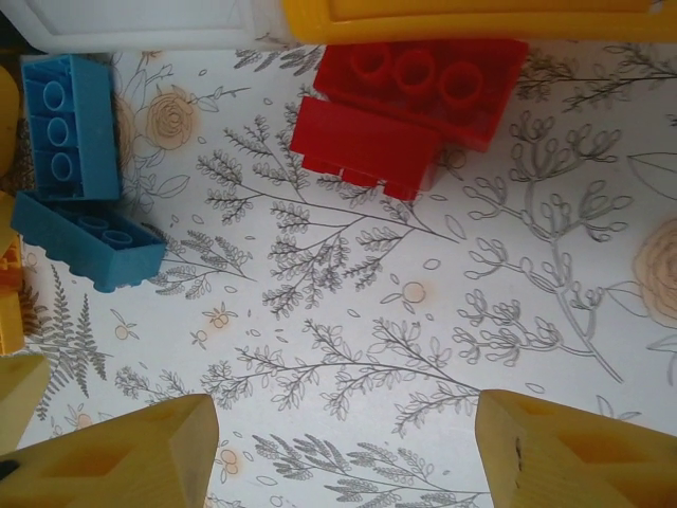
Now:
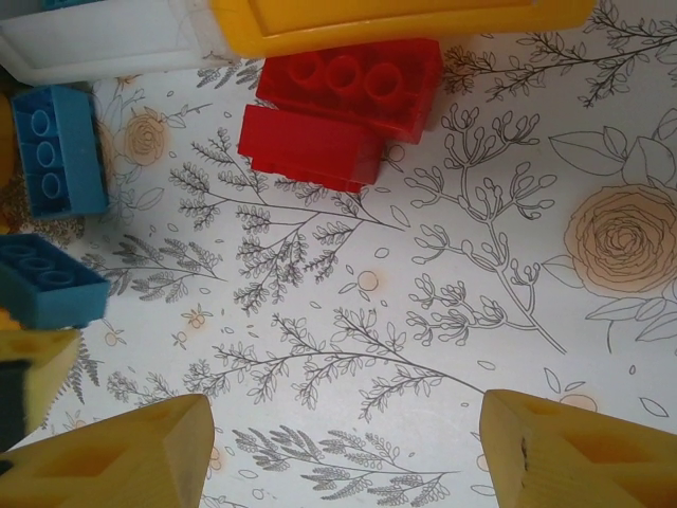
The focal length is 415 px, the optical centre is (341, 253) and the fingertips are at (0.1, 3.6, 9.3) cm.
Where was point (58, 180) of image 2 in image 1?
[70, 161]
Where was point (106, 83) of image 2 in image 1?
[129, 54]
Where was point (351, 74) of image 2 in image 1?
[424, 72]
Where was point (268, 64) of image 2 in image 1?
[328, 52]
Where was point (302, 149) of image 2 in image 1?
[364, 151]
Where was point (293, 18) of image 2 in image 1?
[369, 4]
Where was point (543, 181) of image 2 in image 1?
[617, 202]
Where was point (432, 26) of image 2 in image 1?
[525, 27]
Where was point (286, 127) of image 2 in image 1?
[346, 125]
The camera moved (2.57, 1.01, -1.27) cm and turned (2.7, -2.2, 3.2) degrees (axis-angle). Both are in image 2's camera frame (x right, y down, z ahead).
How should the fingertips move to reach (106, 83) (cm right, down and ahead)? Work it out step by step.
Match in image 1: (129, 54)
Lens distortion: small
Corrected for the turn = (129, 54) rotated by (-2.7, 2.2, -3.2) degrees = (143, 92)
Disparity in x = 143 - 106 = 37 px
Pixels from centre = 143 - 341 = -198 px
Depth = (focal length · move right - pixels from centre · move ahead) / disparity = (415 · 2.57 - (-198) · (-1.27)) / 37 = (1066.55 - 251.46) / 37 = 815.09 / 37 = 22.0 cm
Right of the camera ≈ -12.6 cm
Down from the camera ≈ -9.2 cm
Offset = (right, down, depth) - fingertips = (-12.6, -9.2, 22.0) - (0.1, 3.6, 9.3) = (-12.7, -12.8, 12.7) cm
Is that point where the fingertips would close? no
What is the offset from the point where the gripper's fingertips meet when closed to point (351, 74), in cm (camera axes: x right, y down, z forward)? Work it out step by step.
Match in image 1: (424, 72)
Lens distortion: small
Corrected for the turn = (424, 72) rotated by (-2.7, 2.2, -3.2) degrees = (429, 89)
Disparity in x = 429 - 351 = 78 px
Pixels from centre = 429 - 341 = 88 px
Depth = (focal length · move right - pixels from centre · move ahead) / disparity = (415 · 2.57 - 88 · (-1.27)) / 78 = (1066.55 - (-111.76)) / 78 = 1178.31 / 78 = 15.1 cm
Right of the camera = (x - centre x) · depth / focal length = (351 - 341) · 15.1 / 415 = 0.4 cm
Down from the camera = (y - centre y) · depth / focal length = (74 - 253) · 15.1 / 415 = -6.5 cm
Offset = (right, down, depth) - fingertips = (0.4, -6.5, 15.1) - (0.1, 3.6, 9.3) = (0.3, -10.1, 5.8) cm
Is that point where the fingertips would close? no
